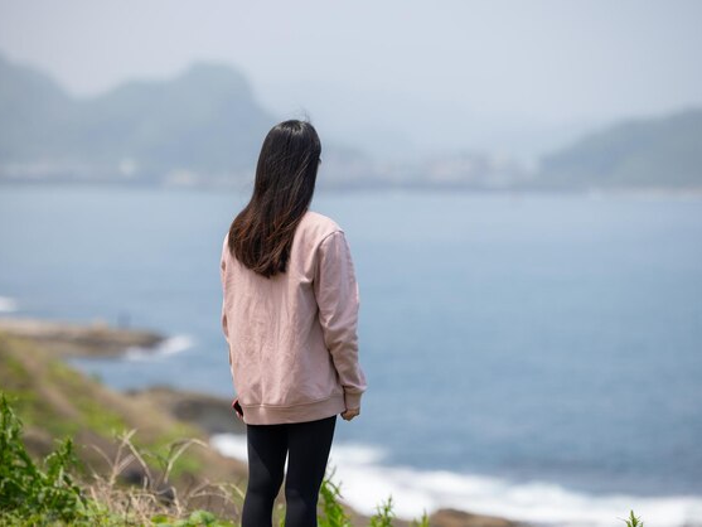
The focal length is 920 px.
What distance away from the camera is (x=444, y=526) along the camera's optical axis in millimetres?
14281

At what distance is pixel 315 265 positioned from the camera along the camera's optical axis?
320 centimetres

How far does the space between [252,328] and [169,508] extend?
175cm

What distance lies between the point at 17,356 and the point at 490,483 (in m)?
13.7

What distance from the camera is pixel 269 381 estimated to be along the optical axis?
328 cm

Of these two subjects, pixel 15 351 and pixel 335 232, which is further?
pixel 15 351

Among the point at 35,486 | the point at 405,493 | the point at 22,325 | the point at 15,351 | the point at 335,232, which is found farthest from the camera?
the point at 22,325

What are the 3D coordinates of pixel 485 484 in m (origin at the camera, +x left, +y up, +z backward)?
(-3.68, -6.04, -25.10)

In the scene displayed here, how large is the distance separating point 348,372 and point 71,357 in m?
35.1

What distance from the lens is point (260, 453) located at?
3.41 m

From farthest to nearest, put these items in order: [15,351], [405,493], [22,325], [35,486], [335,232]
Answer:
[22,325] > [405,493] > [15,351] > [35,486] > [335,232]

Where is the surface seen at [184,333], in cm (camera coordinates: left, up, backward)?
(856, -360, -4751)

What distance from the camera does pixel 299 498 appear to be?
3334 mm

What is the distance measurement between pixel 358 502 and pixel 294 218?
1825cm

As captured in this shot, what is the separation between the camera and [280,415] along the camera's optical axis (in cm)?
327

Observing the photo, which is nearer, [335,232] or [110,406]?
[335,232]

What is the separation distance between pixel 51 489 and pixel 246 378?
1.52 meters

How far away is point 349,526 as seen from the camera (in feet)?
13.7

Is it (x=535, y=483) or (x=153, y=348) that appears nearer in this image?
(x=535, y=483)

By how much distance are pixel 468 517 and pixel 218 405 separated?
45.1ft

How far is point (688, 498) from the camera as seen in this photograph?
2421cm

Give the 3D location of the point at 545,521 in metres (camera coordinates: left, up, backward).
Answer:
(-4.31, -5.73, -20.42)

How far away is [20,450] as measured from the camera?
4288 millimetres
